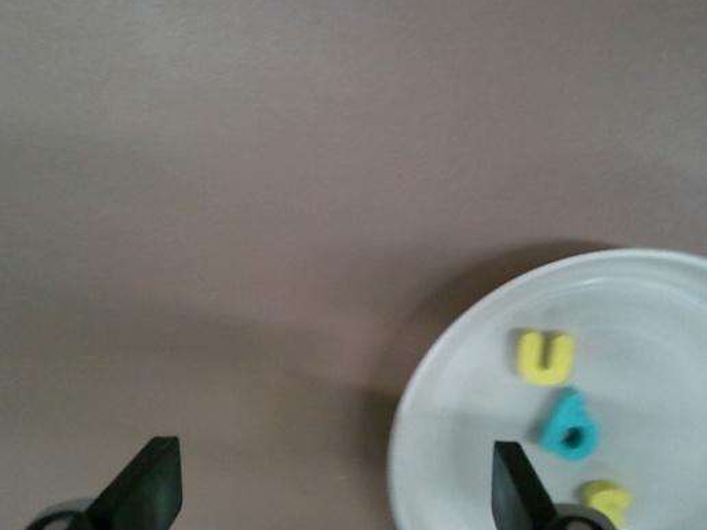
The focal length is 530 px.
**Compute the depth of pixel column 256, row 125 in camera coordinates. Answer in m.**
0.239 meters

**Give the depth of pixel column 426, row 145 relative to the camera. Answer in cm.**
23.5 centimeters

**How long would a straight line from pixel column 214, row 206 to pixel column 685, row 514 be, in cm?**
27.2 centimeters

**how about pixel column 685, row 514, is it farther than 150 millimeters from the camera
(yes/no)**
Yes

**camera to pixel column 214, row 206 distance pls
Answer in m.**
0.247 meters

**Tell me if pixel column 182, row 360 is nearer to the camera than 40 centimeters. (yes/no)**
Yes

